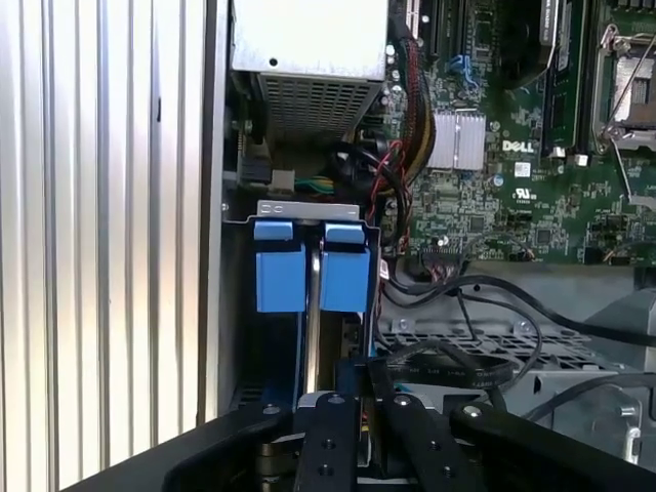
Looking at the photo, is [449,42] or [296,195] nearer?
[296,195]

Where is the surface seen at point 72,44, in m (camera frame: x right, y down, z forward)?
(-0.195, -0.158, 0.306)

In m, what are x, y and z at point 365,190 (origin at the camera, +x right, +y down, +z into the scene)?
(0.025, -0.040, 0.262)

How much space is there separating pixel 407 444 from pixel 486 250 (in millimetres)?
264

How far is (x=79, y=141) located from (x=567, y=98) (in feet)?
1.218

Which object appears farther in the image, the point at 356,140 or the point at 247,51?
the point at 356,140

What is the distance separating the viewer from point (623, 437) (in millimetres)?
194

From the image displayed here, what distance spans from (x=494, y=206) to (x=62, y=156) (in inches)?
13.38

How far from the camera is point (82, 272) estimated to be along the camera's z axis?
31.6 cm

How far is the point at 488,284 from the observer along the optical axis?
33.1 centimetres

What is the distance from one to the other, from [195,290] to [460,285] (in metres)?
0.213

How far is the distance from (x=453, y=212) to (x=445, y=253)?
3.3 cm

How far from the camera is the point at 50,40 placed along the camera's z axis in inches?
11.99

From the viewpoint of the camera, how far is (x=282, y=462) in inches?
3.95

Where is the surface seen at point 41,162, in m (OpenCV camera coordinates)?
(-0.219, -0.068, 0.308)

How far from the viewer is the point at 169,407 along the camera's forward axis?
1.086ft

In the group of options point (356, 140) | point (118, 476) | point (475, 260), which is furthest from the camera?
point (475, 260)

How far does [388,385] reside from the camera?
12.2cm

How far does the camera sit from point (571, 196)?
0.327 m

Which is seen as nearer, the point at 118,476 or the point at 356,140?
the point at 118,476

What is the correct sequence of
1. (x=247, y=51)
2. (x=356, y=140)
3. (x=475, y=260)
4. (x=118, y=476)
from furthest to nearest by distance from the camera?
(x=475, y=260) → (x=356, y=140) → (x=247, y=51) → (x=118, y=476)

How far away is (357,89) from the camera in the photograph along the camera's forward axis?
0.573 ft

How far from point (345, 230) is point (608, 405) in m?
0.165
